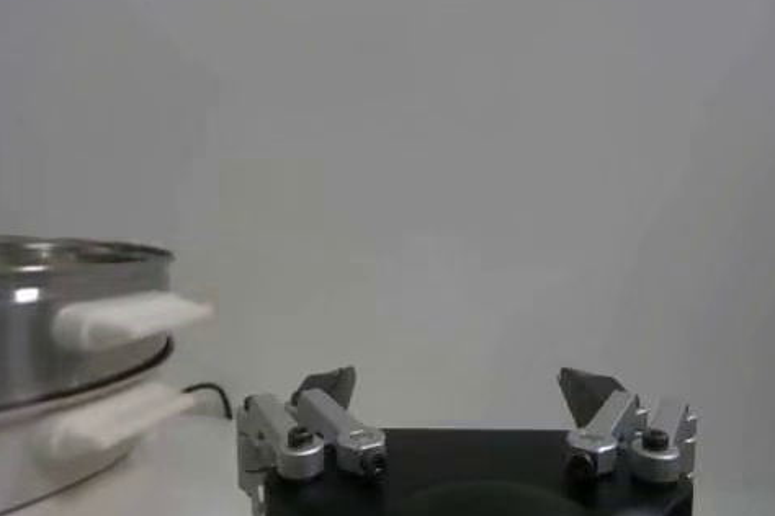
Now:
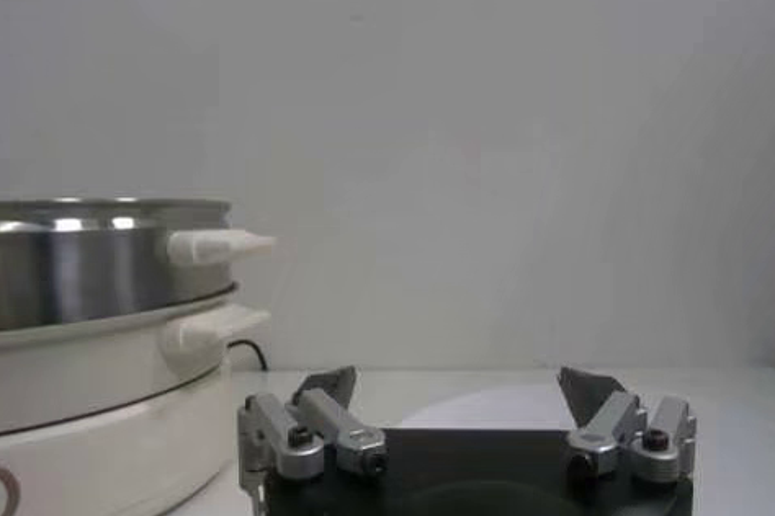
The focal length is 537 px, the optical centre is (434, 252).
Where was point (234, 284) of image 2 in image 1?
[164, 351]
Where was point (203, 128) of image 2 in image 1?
[194, 144]
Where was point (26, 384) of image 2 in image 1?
out of view
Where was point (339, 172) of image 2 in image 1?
[333, 209]
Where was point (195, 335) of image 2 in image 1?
[73, 441]
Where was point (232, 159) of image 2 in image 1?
[221, 182]
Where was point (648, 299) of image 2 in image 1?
[667, 396]
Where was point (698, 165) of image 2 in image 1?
[744, 249]
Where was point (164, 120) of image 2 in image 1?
[154, 131]
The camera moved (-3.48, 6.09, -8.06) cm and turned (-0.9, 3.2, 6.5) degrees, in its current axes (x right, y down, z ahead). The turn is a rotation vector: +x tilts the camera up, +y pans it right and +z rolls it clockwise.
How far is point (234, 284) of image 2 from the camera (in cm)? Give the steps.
In image 1: (164, 351)
Lens distortion: small
Corrected for the turn = (164, 351) rotated by (0.9, -3.2, -6.5) degrees = (139, 378)
Parallax in x = 139 - 234 = -95 px
Pixels from centre = 139 - 434 = -295 px
Depth = (focal length × move right - pixels from centre × move ahead) / parallax = (537 × (-3.48) - (-295) × (-8.06)) / (-95) = (-1868.76 - 2377.7) / (-95) = -4246.46 / (-95) = 44.7 cm
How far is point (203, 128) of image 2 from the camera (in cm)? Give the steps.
In image 1: (194, 144)
Lens distortion: small
Corrected for the turn = (194, 144) rotated by (0.9, -3.2, -6.5) degrees = (145, 163)
Parallax in x = 145 - 203 = -58 px
Pixels from centre = 145 - 434 = -289 px
Depth = (focal length × move right - pixels from centre × move ahead) / parallax = (537 × (-3.48) - (-289) × (-8.06)) / (-58) = (-1868.76 - 2329.34) / (-58) = -4198.1 / (-58) = 72.4 cm
